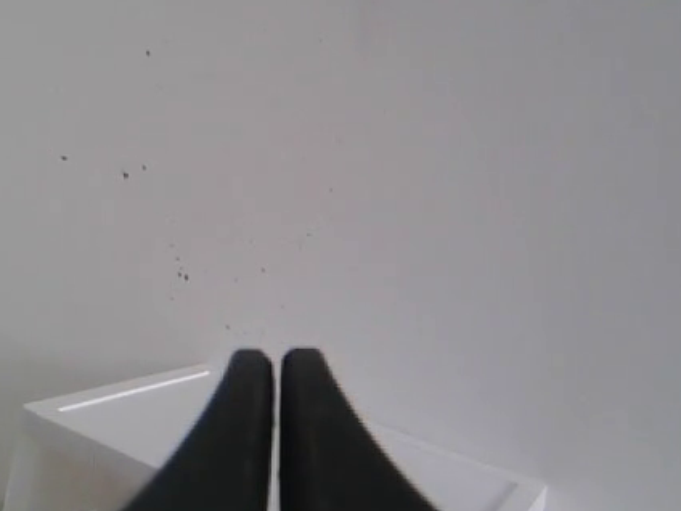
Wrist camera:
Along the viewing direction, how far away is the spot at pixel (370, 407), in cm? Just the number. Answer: 74.4
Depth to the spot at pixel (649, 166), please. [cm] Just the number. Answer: 63.3
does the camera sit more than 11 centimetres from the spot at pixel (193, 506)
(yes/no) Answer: No.
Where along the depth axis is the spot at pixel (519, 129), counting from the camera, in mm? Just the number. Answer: 673
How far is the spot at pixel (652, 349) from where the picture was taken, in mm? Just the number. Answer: 640
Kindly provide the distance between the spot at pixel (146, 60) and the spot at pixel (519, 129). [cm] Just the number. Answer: 40.9
